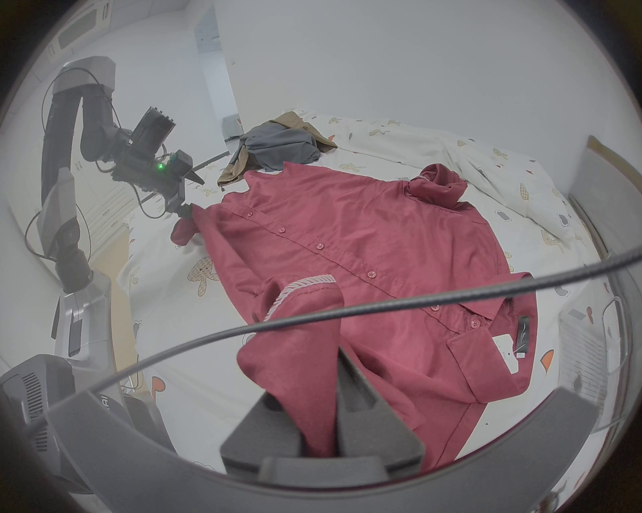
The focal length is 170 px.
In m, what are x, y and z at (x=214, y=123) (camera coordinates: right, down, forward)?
(-1.851, -2.324, 2.240)

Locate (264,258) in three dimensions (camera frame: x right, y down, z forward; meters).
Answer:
(-0.092, 0.002, 0.277)

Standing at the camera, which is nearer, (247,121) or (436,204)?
(436,204)

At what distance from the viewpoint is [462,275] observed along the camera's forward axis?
209 millimetres

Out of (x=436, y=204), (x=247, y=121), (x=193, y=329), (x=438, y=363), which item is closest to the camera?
(x=438, y=363)

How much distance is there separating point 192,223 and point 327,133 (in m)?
0.853

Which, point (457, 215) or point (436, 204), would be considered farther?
point (436, 204)

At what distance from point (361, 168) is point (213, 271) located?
50.5 centimetres

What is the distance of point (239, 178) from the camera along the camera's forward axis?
1.866 ft

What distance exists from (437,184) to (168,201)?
0.516 metres

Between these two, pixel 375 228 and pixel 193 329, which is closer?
pixel 193 329

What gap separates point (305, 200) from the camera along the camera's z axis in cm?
37.7

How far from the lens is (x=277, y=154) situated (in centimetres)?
53.9

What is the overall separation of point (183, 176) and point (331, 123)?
92.1cm

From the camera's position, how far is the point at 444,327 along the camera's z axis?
0.168m

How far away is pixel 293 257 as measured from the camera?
268mm

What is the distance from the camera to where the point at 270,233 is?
319 mm

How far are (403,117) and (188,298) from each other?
4.086ft

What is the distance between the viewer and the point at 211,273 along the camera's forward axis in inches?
10.86

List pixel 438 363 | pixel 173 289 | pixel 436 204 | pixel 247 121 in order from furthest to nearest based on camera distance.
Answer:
1. pixel 247 121
2. pixel 436 204
3. pixel 173 289
4. pixel 438 363

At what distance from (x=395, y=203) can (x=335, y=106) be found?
1.148 m

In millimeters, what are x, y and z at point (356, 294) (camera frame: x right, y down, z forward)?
(45, 47, 214)

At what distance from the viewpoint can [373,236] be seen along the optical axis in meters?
0.283
